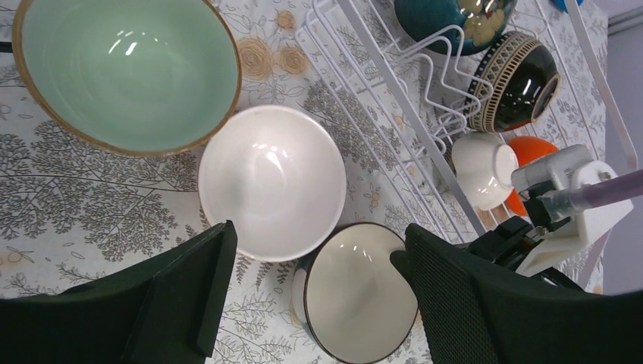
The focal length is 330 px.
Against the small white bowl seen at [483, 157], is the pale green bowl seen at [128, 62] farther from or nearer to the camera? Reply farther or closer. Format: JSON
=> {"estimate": "closer"}
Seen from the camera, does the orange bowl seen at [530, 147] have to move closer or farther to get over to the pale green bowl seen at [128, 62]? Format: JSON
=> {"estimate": "closer"}
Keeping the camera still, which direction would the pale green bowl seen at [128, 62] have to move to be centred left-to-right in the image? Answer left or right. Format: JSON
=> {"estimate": "right"}
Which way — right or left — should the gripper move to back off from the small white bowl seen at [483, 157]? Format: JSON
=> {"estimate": "left"}
